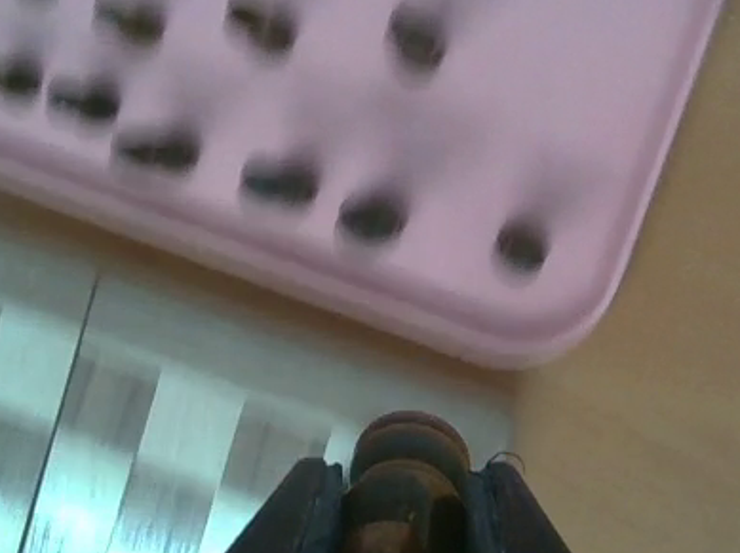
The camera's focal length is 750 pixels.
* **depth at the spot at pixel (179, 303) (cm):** 25
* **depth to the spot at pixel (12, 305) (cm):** 25
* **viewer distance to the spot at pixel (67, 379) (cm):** 25
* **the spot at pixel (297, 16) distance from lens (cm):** 25
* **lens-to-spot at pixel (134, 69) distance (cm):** 26
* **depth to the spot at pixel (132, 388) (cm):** 25
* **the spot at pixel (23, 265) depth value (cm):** 25
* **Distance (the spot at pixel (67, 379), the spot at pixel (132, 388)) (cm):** 2
